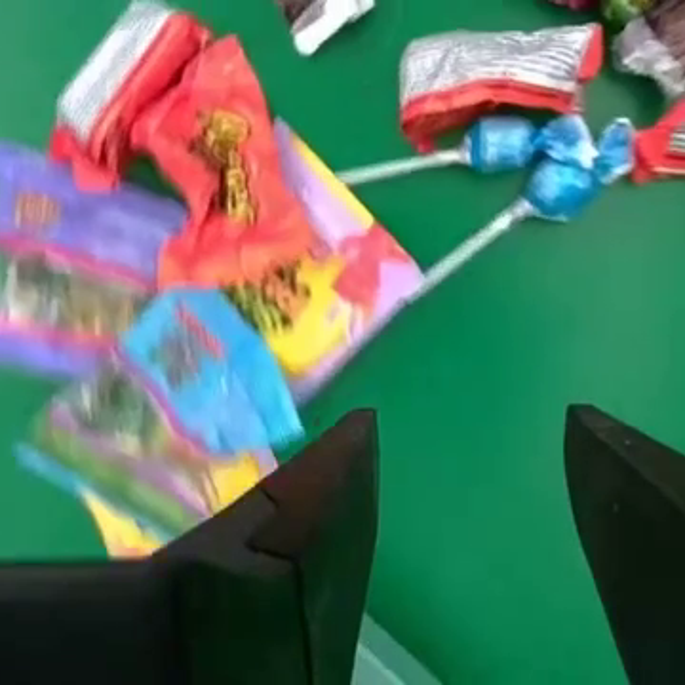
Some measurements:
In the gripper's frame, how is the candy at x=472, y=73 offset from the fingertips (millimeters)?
Move the gripper 11 mm to the right, 67 mm up and 115 mm forward.
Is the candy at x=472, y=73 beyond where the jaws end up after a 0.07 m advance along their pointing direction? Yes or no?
yes
